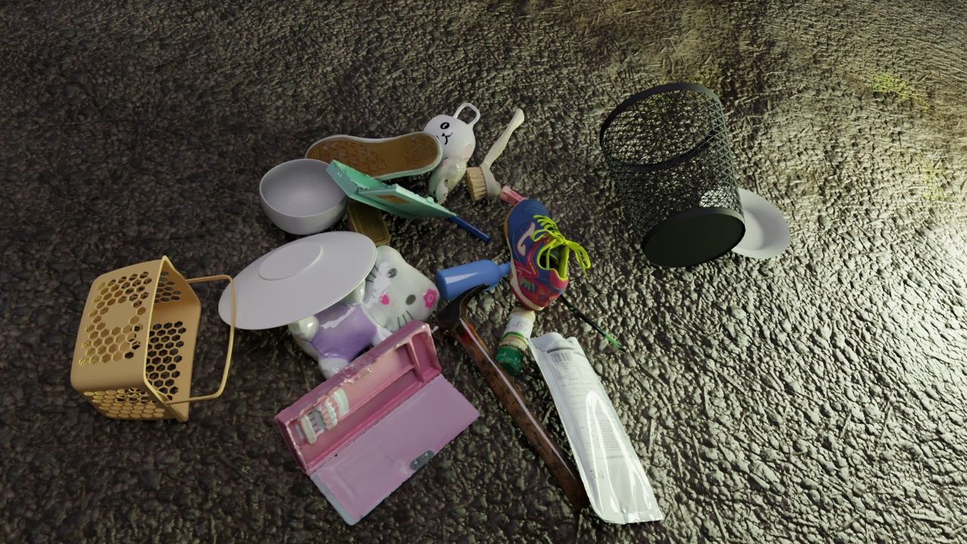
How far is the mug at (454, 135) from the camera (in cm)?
120.8
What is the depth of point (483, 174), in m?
1.220
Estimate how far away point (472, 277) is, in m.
1.044
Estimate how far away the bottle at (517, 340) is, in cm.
101.4
